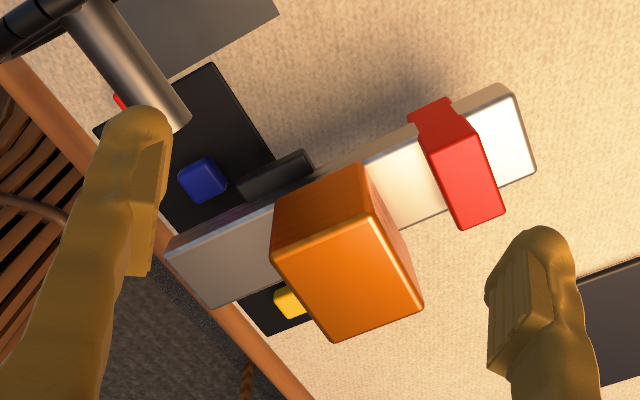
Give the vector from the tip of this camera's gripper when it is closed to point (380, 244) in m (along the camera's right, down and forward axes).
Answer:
(0.034, 0.027, 0.163)

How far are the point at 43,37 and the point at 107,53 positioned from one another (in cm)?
5.9

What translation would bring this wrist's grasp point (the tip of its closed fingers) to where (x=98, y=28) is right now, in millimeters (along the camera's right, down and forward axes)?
(-120, -90, 97)

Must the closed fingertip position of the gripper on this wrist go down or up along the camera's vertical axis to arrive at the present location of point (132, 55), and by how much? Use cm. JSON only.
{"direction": "up", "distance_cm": 8.0}

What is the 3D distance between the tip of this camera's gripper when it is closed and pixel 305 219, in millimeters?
184

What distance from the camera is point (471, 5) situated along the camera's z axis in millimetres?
422

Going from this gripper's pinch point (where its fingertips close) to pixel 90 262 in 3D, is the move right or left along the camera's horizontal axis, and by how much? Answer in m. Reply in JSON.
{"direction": "left", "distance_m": 0.046}

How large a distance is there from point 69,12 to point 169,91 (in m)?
0.07

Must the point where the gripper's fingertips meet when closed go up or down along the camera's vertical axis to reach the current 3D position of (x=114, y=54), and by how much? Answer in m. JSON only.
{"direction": "up", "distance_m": 0.079}

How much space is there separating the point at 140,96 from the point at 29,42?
0.06 meters

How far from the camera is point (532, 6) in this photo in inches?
16.68

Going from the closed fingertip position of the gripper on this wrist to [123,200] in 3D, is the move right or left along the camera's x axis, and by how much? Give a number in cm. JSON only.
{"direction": "left", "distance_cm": 4.6}

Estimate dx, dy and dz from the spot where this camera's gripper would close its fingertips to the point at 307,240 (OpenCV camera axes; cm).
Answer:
(-1.4, 2.5, 16.3)

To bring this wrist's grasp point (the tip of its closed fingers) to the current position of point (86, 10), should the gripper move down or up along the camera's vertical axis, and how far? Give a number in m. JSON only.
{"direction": "up", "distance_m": 0.097}

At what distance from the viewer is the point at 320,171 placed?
0.39m

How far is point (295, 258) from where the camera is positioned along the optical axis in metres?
0.30

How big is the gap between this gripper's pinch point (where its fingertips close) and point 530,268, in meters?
0.05

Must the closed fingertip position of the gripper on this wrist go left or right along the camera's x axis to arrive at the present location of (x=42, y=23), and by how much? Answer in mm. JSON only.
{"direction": "left", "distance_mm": 124}

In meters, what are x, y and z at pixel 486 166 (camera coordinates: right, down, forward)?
(0.123, -0.025, 0.334)

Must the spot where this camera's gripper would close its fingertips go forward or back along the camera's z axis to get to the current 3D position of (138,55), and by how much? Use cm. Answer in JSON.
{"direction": "forward", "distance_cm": 11.0}
